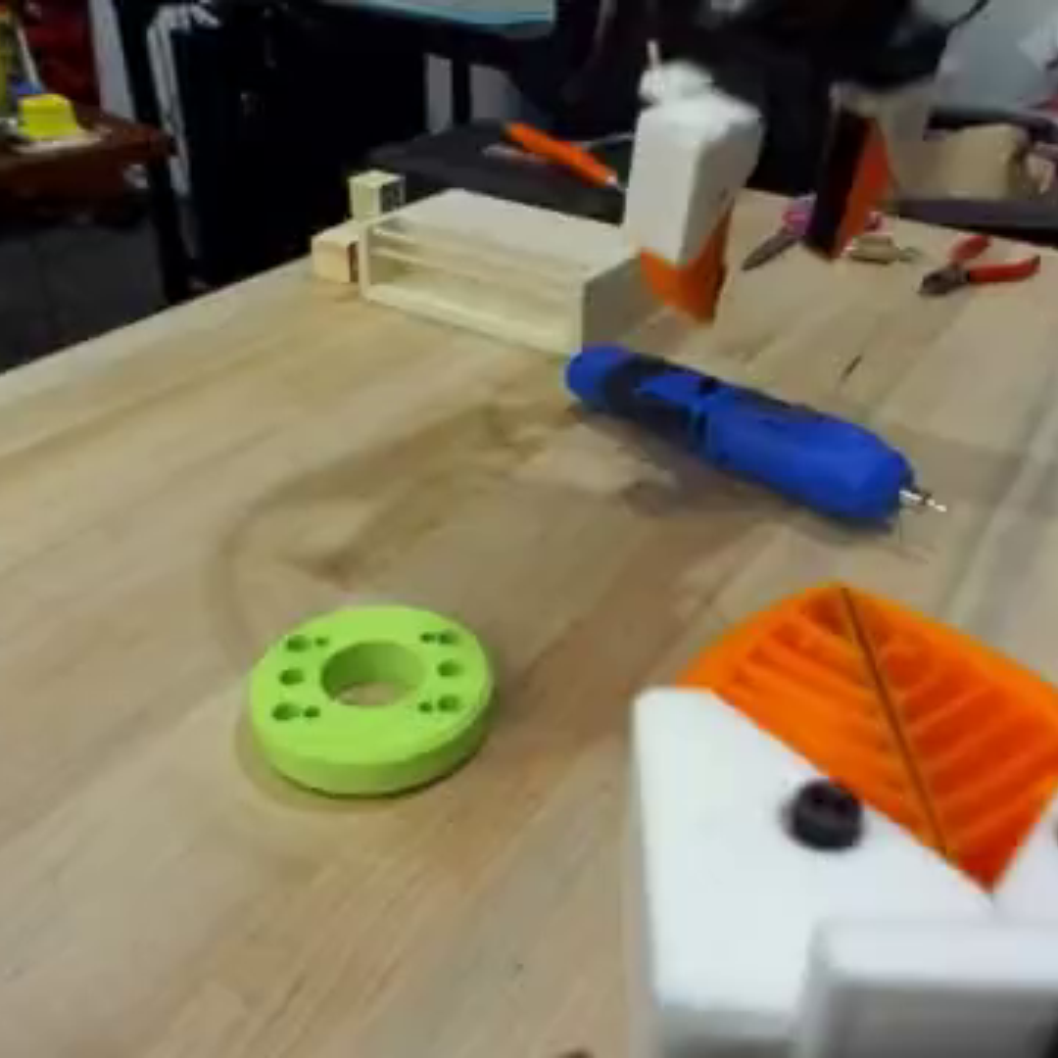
In reality, the lime-green disc is 8.4 centimeters wide.
The lime-green disc sits 41.4 centimeters from the camera.
